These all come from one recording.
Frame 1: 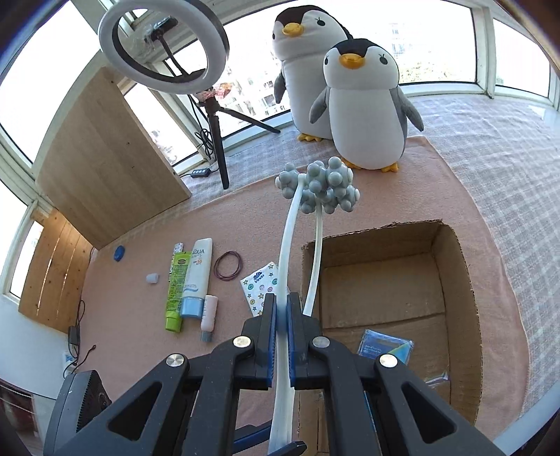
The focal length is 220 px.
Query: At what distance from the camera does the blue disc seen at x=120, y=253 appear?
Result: 51.3cm.
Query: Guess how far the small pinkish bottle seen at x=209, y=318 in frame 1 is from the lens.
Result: 29.4cm.
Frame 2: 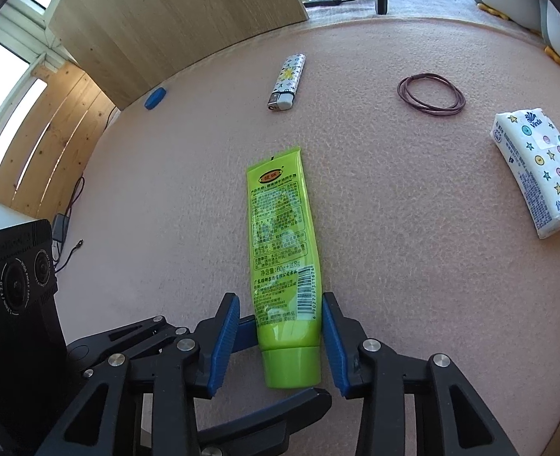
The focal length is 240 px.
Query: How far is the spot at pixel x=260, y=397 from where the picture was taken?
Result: 12.0cm.
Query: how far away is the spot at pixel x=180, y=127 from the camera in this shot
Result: 27.3cm.
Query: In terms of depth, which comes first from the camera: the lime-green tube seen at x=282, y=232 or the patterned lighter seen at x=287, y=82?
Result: The lime-green tube.
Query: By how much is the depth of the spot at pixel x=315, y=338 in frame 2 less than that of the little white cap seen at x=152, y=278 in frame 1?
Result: 28.8cm.
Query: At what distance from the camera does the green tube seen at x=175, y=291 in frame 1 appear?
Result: 34.6cm.
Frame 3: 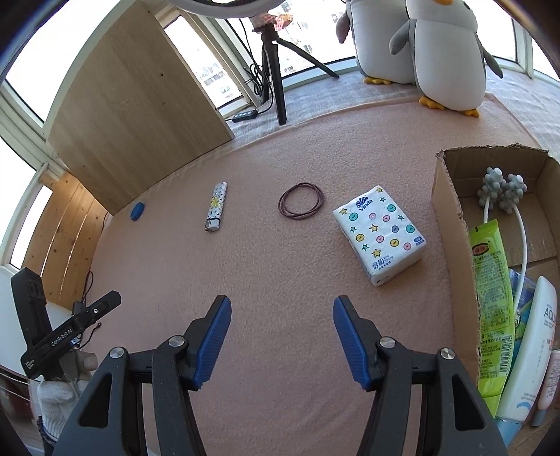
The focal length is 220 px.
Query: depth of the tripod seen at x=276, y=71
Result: 28.7cm.
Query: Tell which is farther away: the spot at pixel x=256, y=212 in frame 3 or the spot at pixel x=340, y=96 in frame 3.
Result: The spot at pixel x=340, y=96 in frame 3.
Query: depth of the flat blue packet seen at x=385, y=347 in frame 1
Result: 19.4cm.
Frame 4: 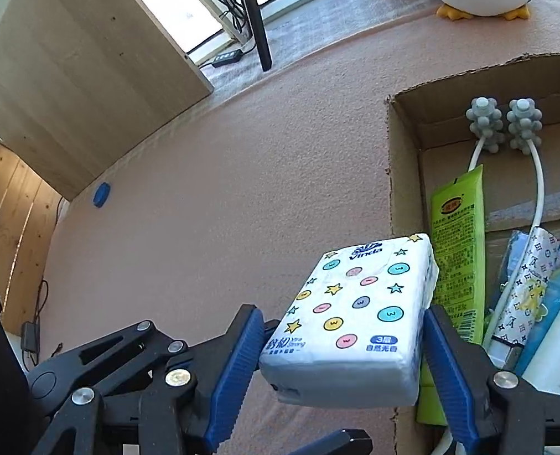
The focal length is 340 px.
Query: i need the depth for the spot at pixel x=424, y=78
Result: 27.9cm.
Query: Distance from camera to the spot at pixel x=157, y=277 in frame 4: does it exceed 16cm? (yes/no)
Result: Yes.
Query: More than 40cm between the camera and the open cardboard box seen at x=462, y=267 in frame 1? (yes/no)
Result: No.
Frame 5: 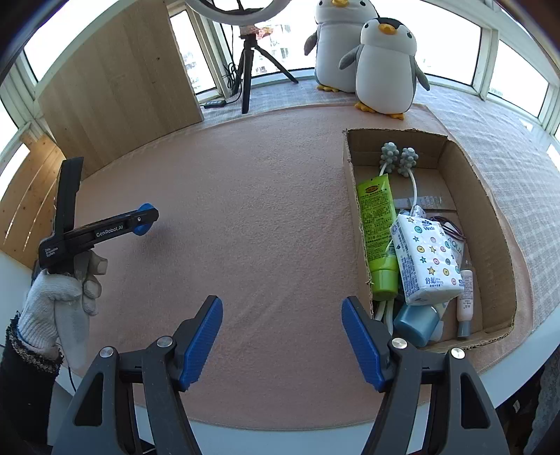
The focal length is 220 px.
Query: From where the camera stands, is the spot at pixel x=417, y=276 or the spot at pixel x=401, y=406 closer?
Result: The spot at pixel x=401, y=406.
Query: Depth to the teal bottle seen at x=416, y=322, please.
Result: 14.5cm.
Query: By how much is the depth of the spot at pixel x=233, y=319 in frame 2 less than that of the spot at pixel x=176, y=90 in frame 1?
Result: 19.2cm.
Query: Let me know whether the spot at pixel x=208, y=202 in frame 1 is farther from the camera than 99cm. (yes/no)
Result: No.
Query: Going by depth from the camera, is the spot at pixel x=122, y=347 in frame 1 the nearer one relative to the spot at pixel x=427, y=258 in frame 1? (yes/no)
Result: No.
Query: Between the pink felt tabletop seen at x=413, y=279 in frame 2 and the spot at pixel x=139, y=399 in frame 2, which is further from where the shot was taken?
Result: The pink felt tabletop seen at x=413, y=279 in frame 2.
